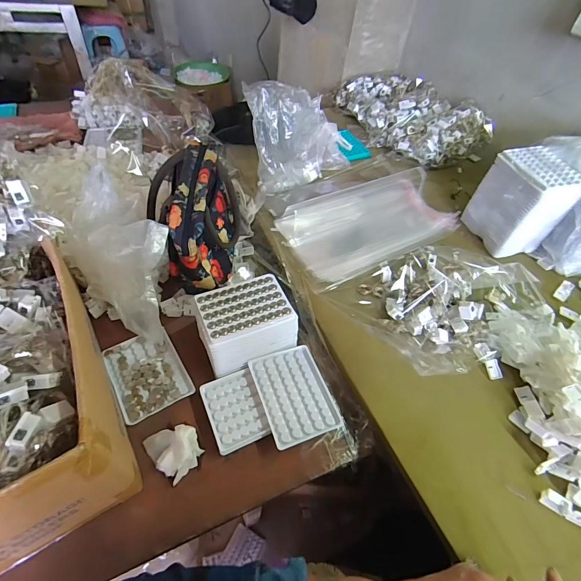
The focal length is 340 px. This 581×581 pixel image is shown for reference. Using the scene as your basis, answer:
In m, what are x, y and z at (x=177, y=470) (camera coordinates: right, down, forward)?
(-0.133, 0.212, 0.401)

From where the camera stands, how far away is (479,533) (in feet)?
1.197

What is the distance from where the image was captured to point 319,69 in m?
1.106

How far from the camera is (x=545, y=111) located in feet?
2.468

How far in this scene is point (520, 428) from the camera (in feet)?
1.445

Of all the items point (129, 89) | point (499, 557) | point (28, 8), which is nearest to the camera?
point (499, 557)

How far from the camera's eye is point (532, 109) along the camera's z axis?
2.542 feet

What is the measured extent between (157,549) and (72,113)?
3.325 ft

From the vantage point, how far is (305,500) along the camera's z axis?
3.340 feet

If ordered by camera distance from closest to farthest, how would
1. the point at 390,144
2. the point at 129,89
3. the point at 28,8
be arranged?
the point at 129,89 → the point at 390,144 → the point at 28,8

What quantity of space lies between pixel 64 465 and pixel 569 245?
0.769 metres

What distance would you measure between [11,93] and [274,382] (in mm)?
1984

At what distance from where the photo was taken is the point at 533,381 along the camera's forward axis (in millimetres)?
455

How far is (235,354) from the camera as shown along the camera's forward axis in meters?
0.466

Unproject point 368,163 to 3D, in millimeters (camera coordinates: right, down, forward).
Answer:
(193, -314, 842)

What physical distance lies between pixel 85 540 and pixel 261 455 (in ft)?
0.664

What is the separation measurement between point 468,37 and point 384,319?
83.2cm

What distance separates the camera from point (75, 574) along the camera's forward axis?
1.129 feet

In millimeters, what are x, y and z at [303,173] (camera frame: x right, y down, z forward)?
(30, -266, 773)

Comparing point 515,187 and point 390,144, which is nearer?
point 515,187

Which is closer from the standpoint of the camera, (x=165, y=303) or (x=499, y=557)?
(x=499, y=557)

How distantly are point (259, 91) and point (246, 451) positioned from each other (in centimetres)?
63.6

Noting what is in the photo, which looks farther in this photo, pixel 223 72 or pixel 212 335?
pixel 223 72
